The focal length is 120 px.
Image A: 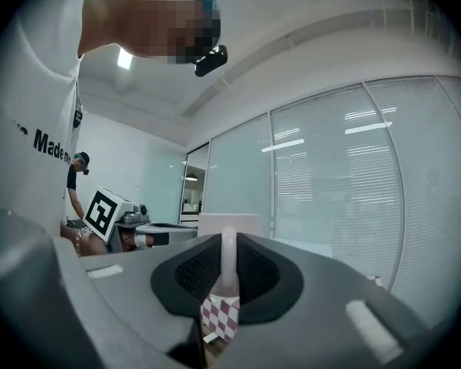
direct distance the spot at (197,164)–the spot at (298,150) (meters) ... 2.22
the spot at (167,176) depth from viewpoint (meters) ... 2.68
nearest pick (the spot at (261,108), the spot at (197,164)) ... spot at (261,108)
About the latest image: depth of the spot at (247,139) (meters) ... 1.64
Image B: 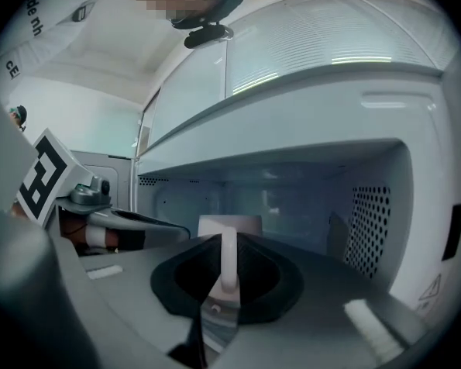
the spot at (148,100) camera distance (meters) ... 1.77
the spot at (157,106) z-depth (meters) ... 1.35
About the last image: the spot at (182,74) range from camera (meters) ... 0.98
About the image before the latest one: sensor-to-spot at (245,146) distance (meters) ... 1.65
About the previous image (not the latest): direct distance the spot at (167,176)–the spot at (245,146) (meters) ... 2.07
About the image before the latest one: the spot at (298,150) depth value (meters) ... 1.13
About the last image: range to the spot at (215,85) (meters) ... 0.68
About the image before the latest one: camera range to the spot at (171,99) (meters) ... 2.57
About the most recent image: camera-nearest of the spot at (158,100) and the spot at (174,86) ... spot at (174,86)
